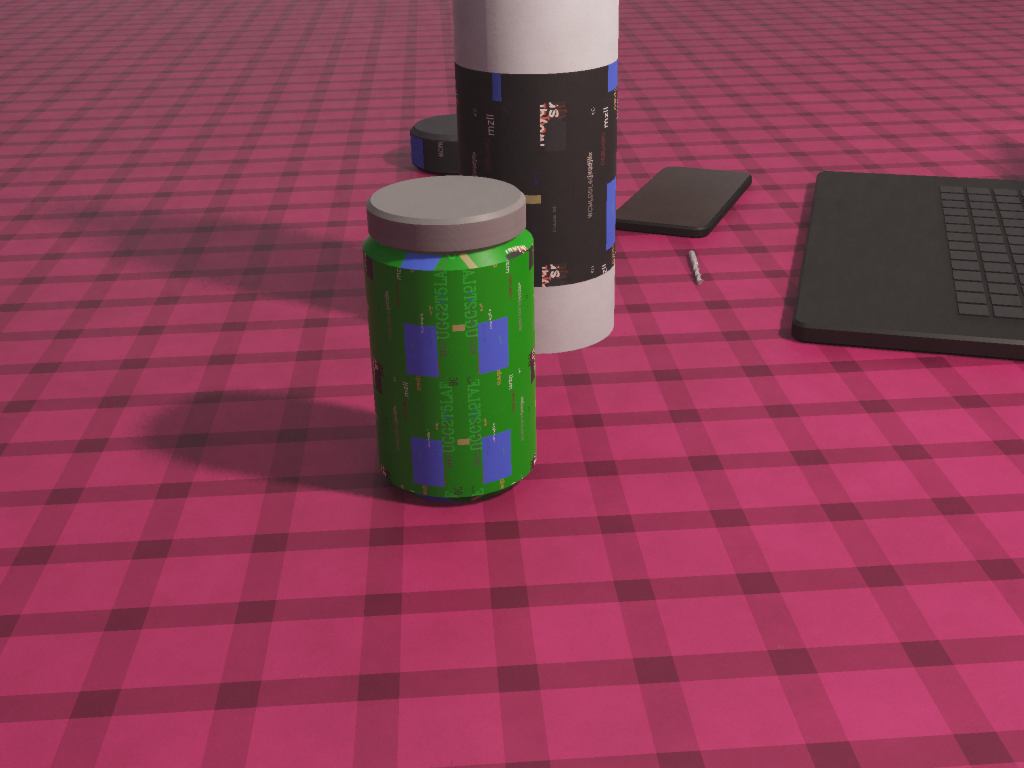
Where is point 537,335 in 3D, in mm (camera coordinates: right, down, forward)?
(14, -27, 679)

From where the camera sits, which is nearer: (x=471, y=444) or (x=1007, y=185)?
(x=471, y=444)

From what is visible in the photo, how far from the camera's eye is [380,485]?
553 millimetres

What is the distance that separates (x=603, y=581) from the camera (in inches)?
18.92

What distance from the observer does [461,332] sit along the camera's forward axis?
1.633 feet

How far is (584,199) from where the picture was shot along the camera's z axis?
653 millimetres

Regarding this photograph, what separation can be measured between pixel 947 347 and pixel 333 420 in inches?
13.18

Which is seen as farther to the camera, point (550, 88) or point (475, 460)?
point (550, 88)

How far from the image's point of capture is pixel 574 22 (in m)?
0.61

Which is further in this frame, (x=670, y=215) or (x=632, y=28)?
(x=632, y=28)

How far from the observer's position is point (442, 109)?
1251mm

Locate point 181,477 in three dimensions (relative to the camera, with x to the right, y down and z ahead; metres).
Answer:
(-0.153, 0.043, 0.564)

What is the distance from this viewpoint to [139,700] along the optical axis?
1.384ft

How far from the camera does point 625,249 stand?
842mm

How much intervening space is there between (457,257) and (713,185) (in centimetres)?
50.6

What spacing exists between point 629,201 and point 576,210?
27.2cm

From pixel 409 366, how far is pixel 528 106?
0.609ft
